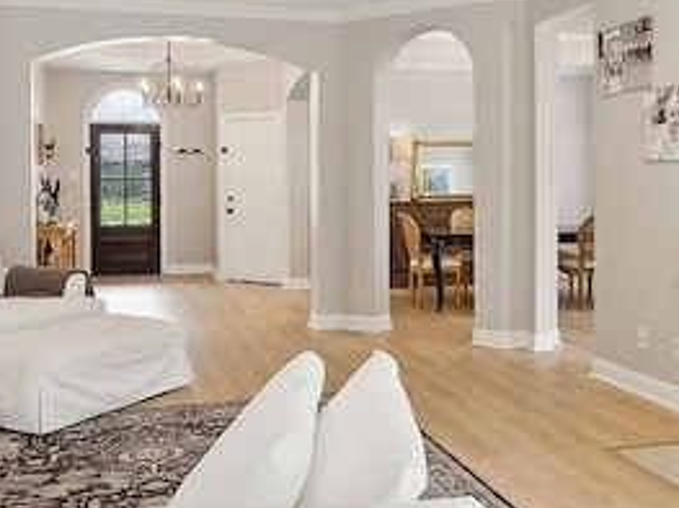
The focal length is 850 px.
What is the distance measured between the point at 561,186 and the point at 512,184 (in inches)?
165

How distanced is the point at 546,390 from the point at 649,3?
7.66 feet

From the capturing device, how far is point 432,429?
175 inches

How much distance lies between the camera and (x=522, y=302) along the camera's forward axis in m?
6.37

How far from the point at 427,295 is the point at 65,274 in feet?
14.5

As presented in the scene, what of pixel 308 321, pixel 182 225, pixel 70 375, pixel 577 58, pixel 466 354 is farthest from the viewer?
pixel 182 225

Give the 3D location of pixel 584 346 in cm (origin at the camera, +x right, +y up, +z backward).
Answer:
(182, -66, -643)

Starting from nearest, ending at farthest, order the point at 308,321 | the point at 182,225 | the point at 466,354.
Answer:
the point at 466,354
the point at 308,321
the point at 182,225

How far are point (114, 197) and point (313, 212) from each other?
4592mm

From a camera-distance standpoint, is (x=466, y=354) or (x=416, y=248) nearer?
(x=466, y=354)

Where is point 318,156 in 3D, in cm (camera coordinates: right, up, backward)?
(-17, 84, -709)

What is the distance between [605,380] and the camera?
5.36 m

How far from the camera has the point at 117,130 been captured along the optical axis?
35.8 feet

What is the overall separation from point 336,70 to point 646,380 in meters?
3.49

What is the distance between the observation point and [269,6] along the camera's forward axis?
6593 mm

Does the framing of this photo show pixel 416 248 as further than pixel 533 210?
Yes

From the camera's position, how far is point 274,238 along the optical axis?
980 cm

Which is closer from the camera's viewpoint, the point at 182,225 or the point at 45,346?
the point at 45,346

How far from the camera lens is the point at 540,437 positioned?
4.31 metres

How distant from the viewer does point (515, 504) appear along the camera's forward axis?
3.47 metres

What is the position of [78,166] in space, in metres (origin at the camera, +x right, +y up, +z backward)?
(-3.25, 1.12, -10.56)

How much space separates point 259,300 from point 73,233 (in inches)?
109

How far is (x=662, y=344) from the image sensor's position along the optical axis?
4815mm
